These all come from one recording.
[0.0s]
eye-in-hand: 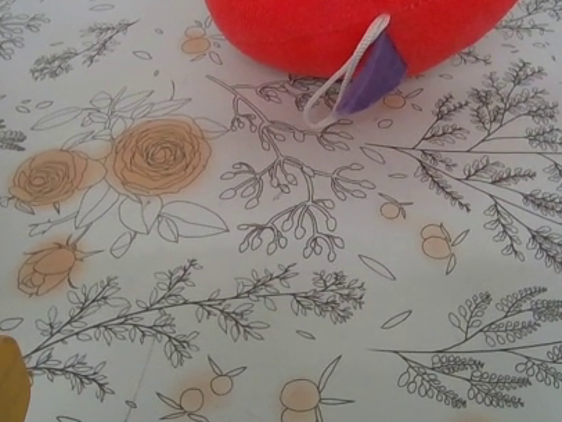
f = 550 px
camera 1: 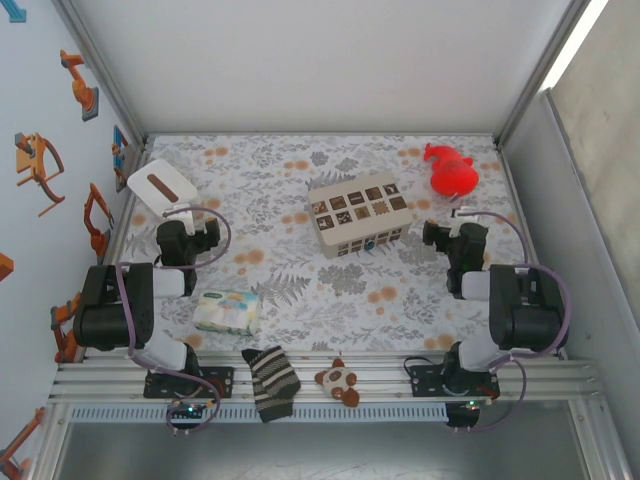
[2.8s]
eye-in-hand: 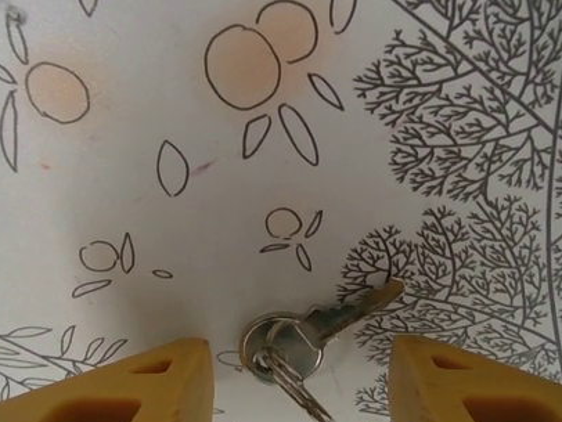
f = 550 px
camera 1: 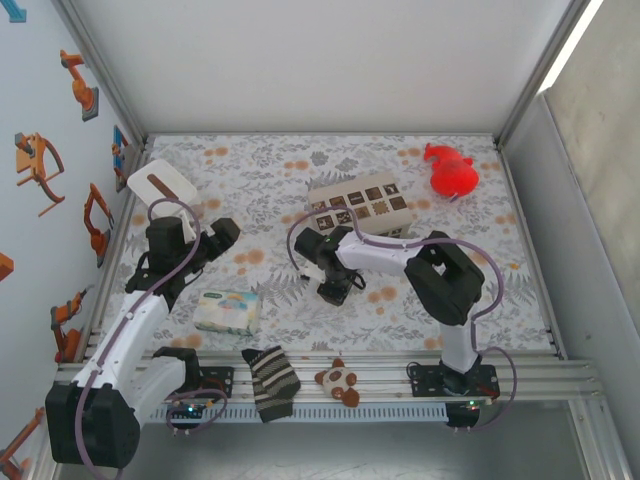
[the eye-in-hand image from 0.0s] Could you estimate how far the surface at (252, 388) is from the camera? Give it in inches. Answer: 6.3 inches.
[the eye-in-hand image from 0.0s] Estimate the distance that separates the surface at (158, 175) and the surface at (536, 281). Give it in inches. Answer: 5.4 inches.
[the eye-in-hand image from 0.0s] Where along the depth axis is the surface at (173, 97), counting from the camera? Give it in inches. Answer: 9.0 inches.
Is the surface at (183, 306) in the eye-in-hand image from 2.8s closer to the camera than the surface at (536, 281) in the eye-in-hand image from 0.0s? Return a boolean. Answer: True
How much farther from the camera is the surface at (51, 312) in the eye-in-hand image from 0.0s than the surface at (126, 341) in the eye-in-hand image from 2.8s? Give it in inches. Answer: 3.2 inches.
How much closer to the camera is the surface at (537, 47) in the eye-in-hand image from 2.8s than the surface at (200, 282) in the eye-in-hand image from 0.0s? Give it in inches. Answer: 4.4 inches.
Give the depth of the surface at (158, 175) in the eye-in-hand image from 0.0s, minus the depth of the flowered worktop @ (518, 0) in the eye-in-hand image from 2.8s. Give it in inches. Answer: 5.5 inches.
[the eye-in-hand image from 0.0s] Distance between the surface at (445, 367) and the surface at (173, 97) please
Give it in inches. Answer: 5.8 inches.
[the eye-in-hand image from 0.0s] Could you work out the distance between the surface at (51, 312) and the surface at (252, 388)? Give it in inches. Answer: 2.7 inches.
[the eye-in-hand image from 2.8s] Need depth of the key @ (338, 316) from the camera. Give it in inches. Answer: 3.6 inches.
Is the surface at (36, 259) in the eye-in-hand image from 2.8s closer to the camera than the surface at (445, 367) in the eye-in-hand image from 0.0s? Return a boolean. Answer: True
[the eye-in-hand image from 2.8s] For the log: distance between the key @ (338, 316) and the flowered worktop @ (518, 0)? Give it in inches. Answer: 2.2 inches.
